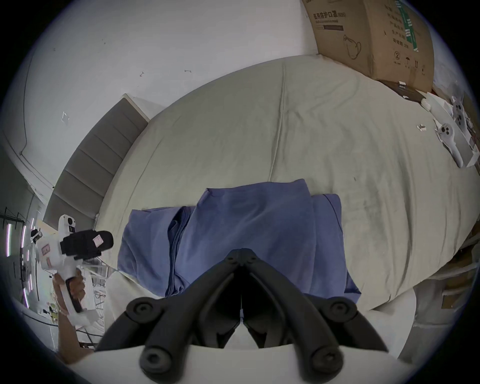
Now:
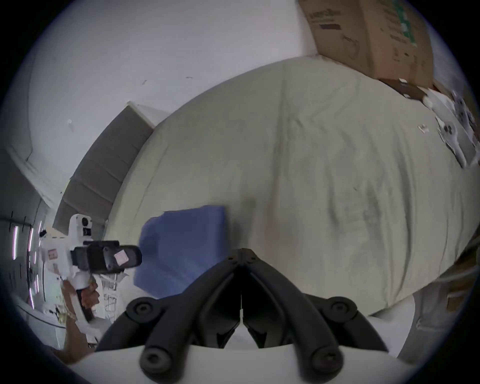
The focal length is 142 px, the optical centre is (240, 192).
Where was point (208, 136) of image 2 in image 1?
[204, 128]
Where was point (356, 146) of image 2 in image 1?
[354, 139]
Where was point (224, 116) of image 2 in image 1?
[221, 109]
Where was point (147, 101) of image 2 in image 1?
[143, 94]
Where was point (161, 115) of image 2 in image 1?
[156, 109]
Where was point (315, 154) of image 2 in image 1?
[314, 145]
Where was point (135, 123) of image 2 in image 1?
[130, 115]
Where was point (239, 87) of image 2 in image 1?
[236, 81]
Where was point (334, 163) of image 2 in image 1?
[333, 154]
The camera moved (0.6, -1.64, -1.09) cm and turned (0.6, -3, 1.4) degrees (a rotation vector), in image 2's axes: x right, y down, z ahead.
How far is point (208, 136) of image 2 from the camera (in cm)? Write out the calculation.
Same point in image 1: (204, 128)
Lens distortion: too large to triangulate
Estimated depth ≈ 42.4 cm
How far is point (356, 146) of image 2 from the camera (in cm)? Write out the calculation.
Same point in image 1: (354, 139)
Lens distortion: too large to triangulate
Estimated depth ≈ 19.4 cm
